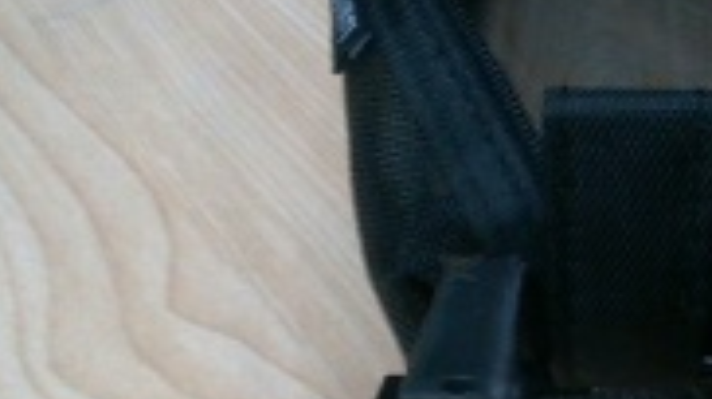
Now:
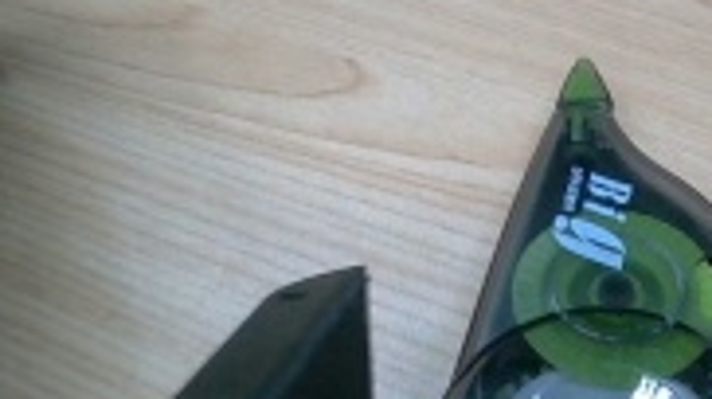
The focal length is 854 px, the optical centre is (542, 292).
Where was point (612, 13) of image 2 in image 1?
out of view
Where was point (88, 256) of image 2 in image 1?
out of view
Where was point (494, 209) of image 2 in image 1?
out of view
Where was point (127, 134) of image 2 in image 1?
out of view
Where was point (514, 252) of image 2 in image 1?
out of view
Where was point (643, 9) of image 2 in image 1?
out of view
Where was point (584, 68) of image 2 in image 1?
out of view
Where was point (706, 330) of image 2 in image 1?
out of view
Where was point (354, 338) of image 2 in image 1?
on the gripper
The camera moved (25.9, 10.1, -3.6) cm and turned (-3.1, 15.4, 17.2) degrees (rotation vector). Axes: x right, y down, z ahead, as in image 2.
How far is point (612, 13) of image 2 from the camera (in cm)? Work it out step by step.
Same point in image 1: out of view, so can't triangulate
Estimated depth ≈ 17.9 cm
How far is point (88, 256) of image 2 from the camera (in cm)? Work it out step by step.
Same point in image 1: out of view, so can't triangulate
Estimated depth ≈ 14.4 cm
